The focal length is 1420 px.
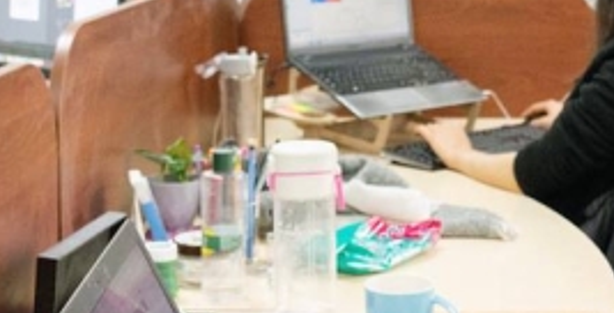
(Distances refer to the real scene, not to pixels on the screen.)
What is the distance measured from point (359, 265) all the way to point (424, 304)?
15.9 inches

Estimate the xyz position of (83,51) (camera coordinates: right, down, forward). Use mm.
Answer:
(-302, -141, 1943)

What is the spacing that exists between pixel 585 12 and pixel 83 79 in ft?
5.75

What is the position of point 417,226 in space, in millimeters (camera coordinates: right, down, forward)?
(177, 112, 2275)

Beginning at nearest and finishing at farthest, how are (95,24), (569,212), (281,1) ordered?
1. (95,24)
2. (569,212)
3. (281,1)

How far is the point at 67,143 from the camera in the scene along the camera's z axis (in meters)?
1.88

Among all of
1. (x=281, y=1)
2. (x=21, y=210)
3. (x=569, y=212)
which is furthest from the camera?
(x=281, y=1)

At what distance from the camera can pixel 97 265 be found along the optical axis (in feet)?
3.79

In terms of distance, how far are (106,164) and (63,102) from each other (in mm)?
262

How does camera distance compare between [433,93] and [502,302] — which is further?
[433,93]

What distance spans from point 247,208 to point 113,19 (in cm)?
34

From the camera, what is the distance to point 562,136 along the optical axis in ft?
8.31

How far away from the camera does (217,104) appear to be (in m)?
2.99

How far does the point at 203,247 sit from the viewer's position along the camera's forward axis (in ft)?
7.00

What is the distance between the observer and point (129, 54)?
87.0 inches

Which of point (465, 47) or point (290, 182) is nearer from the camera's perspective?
point (290, 182)

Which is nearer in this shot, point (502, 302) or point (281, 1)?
point (502, 302)

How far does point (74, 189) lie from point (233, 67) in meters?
0.93

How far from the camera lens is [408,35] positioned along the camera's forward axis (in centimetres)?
341

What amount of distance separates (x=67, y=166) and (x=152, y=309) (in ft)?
2.04

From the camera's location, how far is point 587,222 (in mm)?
2549

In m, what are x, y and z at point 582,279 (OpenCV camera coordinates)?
(0.41, 0.18, 2.08)

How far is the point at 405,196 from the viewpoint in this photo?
7.76ft
